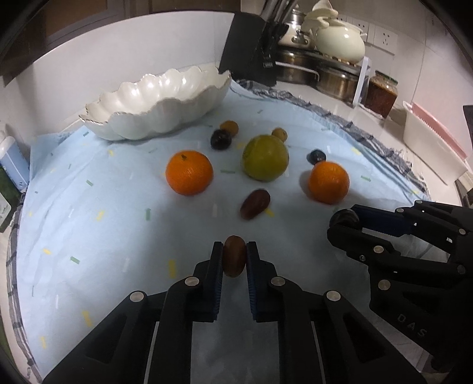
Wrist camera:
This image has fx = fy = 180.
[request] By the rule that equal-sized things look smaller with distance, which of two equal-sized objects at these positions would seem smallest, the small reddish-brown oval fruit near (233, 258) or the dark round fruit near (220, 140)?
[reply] The dark round fruit.
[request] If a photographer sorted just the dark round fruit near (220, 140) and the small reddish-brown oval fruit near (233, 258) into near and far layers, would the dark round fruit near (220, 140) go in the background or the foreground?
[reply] The background.
